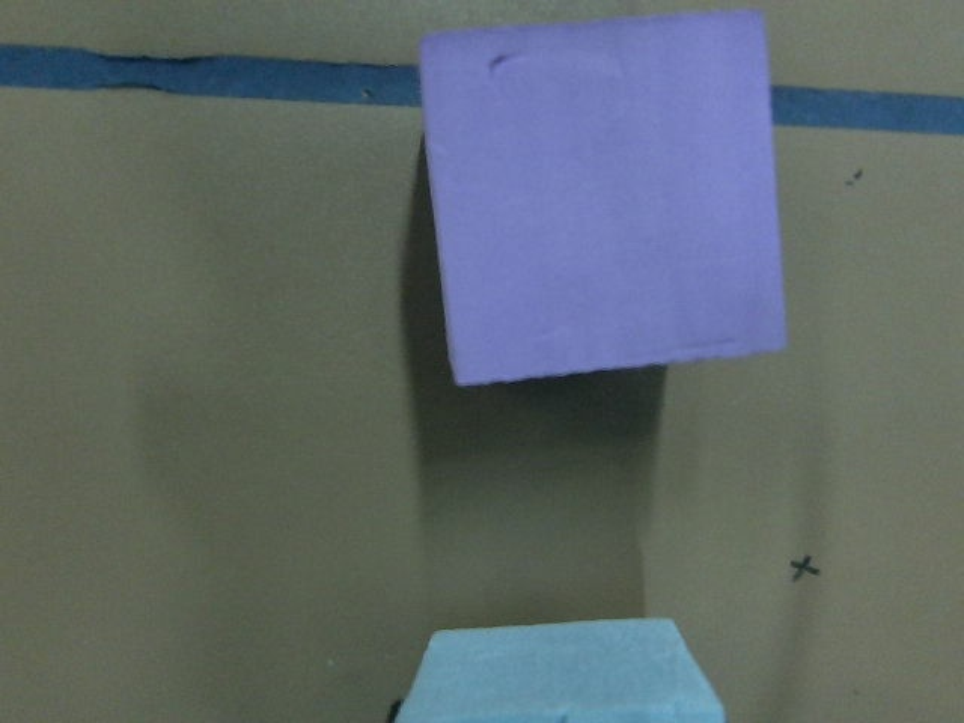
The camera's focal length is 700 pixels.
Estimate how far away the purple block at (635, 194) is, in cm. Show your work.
Real span ≈ 6.0 cm
Edge pixels: (434, 209), (775, 184)
Span in pixels = √((775 - 434)² + (209 - 184)²) = 342 px
Depth = focal length × real span / span in pixels = 700 × 6.0 / 342 = 12.3 cm
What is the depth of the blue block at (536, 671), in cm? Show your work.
Real span ≈ 6.1 cm
Edge pixels: (419, 671), (699, 671)
Span in pixels = 699 - 419 = 280 px
Depth = focal length × real span / span in pixels = 700 × 6.1 / 280 = 15.2 cm
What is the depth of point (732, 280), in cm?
12.3
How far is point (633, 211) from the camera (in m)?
0.12
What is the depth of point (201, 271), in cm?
17.3
